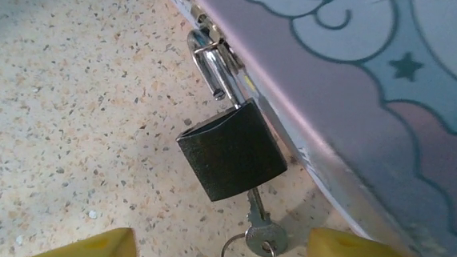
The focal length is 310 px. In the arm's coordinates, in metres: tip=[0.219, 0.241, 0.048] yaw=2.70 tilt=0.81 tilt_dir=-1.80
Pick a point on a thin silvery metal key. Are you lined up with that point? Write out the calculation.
Thin silvery metal key: pixel (262, 230)
Where the gripper would land, going straight down: (242, 241)
Offset right in the picture ≈ 0.009 m
Offset up in the picture ≈ 0.004 m
Picture right, in the arm's axes = (cos(yaw), sin(yaw)) = (cos(2.70), sin(2.70)) = (-0.904, 0.427)
Picture up, in the arm's axes = (-sin(yaw), cos(yaw)) = (-0.427, -0.904)
Move = offset right * picture right + offset up * picture up = 0.009 * (-0.904, 0.427) + 0.004 * (-0.427, -0.904) = (-0.010, 0.000) m
New position = tip + move = (0.219, 0.241) + (-0.010, 0.000) = (0.209, 0.241) m
Length of the move = sqrt((-0.010)^2 + 0.000^2) = 0.010 m
Lined up (within 0.02 m)? 0.010 < 0.02, so yes
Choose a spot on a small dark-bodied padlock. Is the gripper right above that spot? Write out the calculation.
Small dark-bodied padlock: pixel (230, 150)
Where the gripper would land, going straight down: (242, 241)
Offset right in the picture ≈ 0.002 m
Offset up in the picture ≈ 0.031 m
Picture right, in the arm's axes = (cos(yaw), sin(yaw)) = (cos(2.70), sin(2.70)) = (-0.904, 0.427)
Picture up, in the arm's axes = (-sin(yaw), cos(yaw)) = (-0.427, -0.904)
Move = offset right * picture right + offset up * picture up = 0.002 * (-0.904, 0.427) + 0.031 * (-0.427, -0.904) = (-0.015, -0.027) m
New position = tip + move = (0.219, 0.241) + (-0.015, -0.027) = (0.204, 0.214) m
Length of the move = sqrt((-0.015)^2 + (-0.027)^2) = 0.031 m
Lined up (within 0.02 m)? 0.031 >= 0.02, so no
